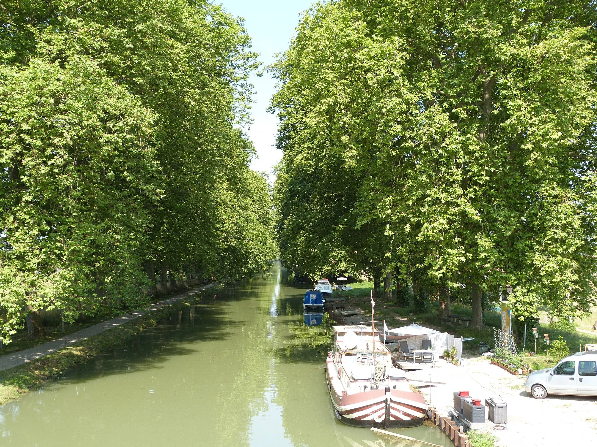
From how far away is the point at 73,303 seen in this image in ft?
63.2

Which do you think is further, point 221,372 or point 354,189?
point 354,189

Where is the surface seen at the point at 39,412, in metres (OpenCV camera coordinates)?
(-9.19, 6.73, 15.96)

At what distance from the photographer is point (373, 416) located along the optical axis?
14.2 meters

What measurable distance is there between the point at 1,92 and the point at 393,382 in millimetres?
17680

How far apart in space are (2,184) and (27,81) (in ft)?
16.4

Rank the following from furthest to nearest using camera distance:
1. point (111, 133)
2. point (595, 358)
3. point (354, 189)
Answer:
1. point (354, 189)
2. point (111, 133)
3. point (595, 358)

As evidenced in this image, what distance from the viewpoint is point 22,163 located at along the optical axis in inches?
663

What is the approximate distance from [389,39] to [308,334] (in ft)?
67.4

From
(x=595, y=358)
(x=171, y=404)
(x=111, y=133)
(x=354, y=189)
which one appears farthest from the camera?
(x=354, y=189)

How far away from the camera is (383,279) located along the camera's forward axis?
4193cm

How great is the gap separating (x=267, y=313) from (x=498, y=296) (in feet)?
85.1

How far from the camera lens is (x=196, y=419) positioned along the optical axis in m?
15.4

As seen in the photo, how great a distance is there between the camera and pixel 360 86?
20.3 meters

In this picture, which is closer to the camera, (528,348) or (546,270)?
(546,270)

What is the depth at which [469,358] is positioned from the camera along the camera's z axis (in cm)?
2032

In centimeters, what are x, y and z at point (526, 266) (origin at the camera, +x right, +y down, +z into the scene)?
(948, 177, 1871)

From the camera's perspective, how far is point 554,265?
56.8 feet

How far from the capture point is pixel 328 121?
22.1m

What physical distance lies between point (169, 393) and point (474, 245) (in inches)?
578

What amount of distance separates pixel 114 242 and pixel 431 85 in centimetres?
1614

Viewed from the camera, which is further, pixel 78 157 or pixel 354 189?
pixel 354 189

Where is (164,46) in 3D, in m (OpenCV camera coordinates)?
(-6.50, -8.62, 21.91)
